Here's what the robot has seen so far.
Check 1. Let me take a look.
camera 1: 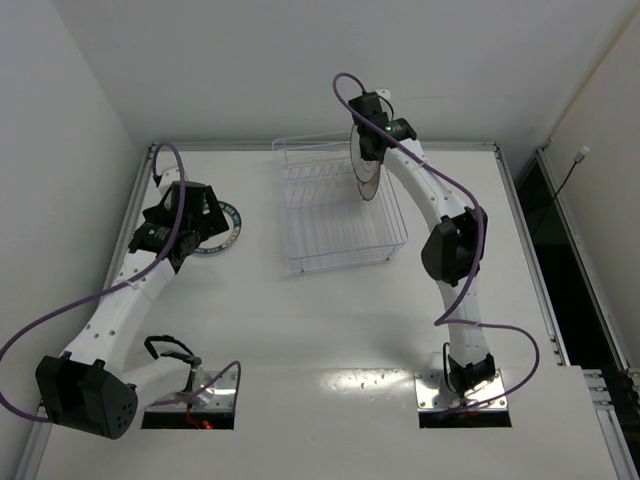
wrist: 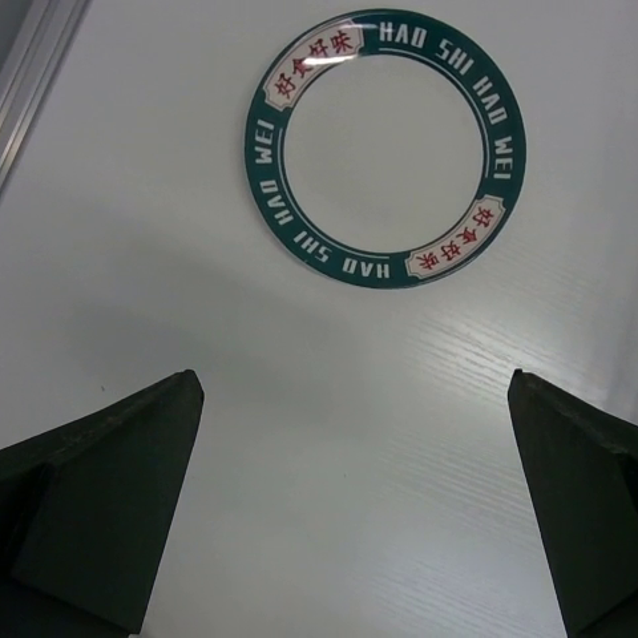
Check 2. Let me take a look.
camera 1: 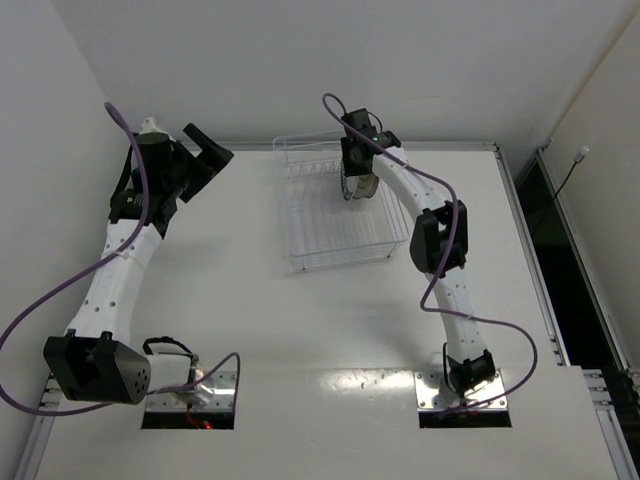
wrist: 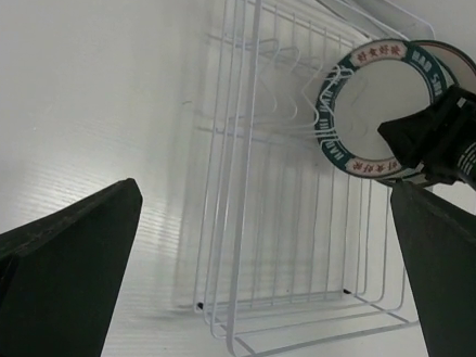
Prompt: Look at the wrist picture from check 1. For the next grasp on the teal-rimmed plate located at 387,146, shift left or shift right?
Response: Right, judging by the image.

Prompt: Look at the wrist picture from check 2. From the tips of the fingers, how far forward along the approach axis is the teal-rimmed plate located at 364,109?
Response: I'd say 30.1 centimeters.

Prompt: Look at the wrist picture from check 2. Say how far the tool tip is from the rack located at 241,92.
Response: Roughly 38.2 centimeters.

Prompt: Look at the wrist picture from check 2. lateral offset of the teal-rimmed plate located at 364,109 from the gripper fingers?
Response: Roughly 11.6 centimeters right for the teal-rimmed plate located at 364,109.

